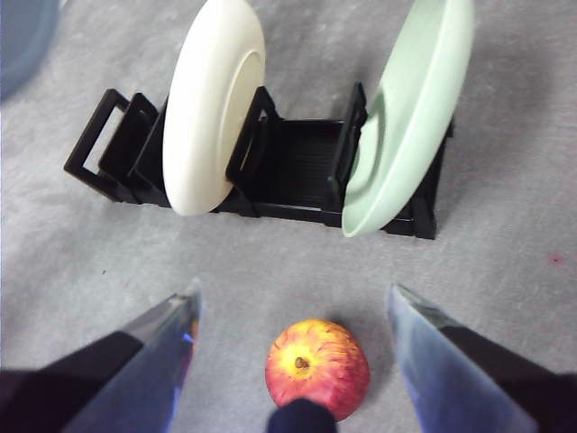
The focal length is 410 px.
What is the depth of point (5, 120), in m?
0.721
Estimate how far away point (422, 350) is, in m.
0.106
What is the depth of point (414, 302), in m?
0.115
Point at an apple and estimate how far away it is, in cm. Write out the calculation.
Pixel: (315, 368)
Edges: (268, 354), (369, 379)
Size in pixels = sqrt((369 - 268)**2 + (379 - 354)**2) = 104 px
Actual size ~ 7.3 cm
Depth = focal length * actual size / size in pixels = 410 * 7.3 / 104 = 28.8 cm
